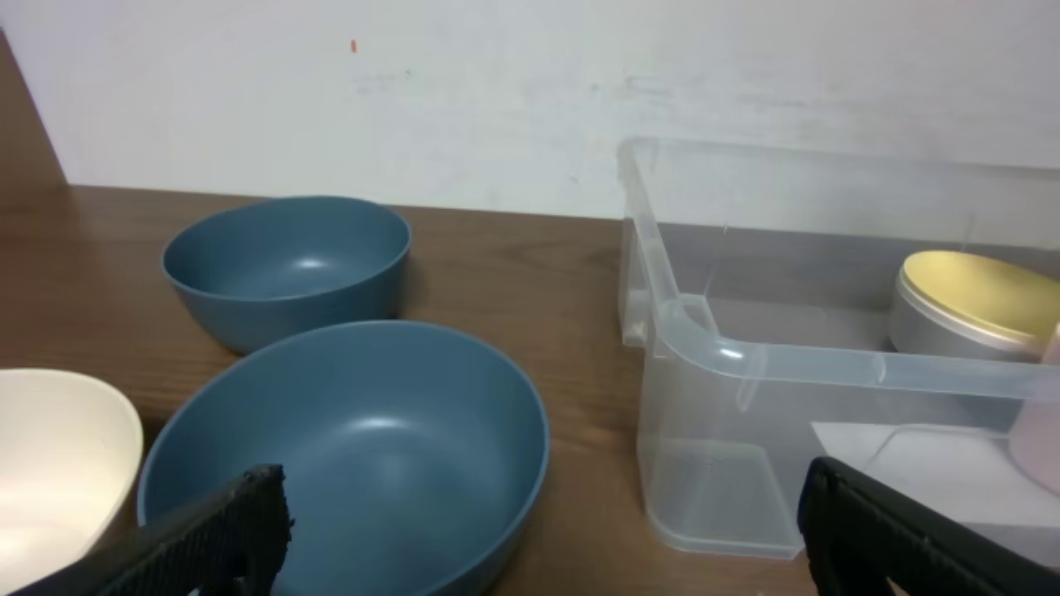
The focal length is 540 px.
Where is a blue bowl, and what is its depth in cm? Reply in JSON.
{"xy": [285, 265], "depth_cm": 46.1}
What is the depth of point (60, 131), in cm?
58.2
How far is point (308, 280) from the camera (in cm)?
45.9
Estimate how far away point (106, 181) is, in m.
0.612
